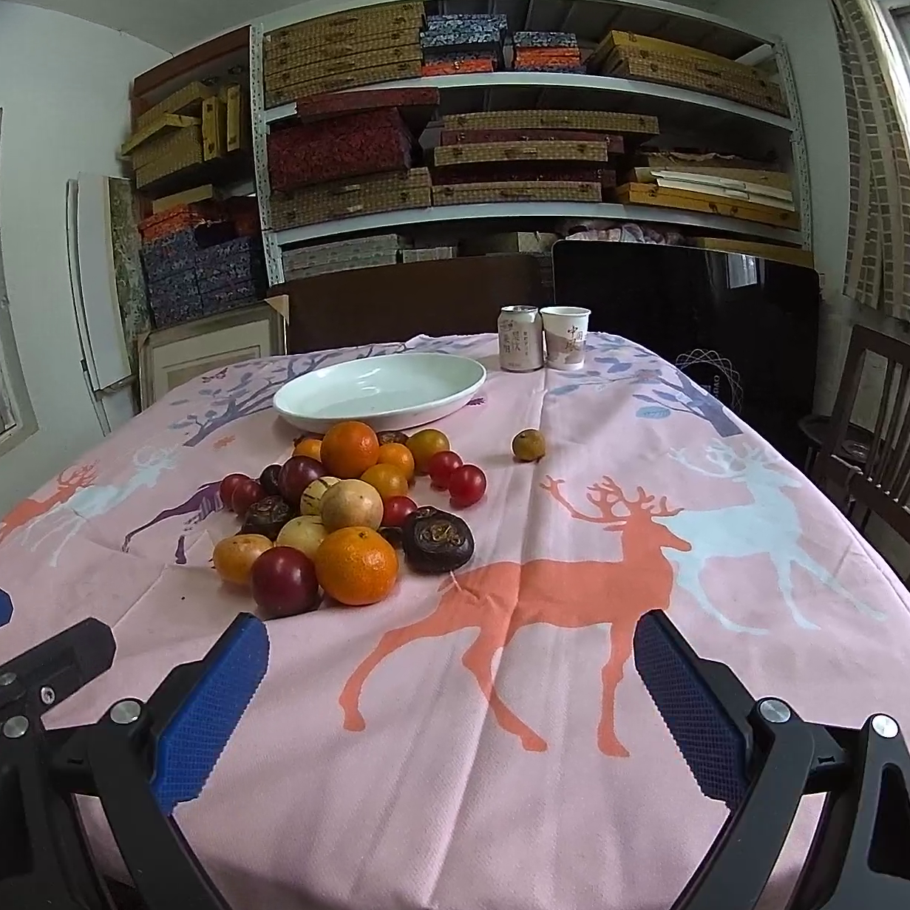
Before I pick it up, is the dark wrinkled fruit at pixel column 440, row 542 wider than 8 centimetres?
Nope.

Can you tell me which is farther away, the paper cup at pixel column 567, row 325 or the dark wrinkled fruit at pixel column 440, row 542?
paper cup

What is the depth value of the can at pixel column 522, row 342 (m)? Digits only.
0.61

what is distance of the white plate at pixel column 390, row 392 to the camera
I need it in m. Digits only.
0.57

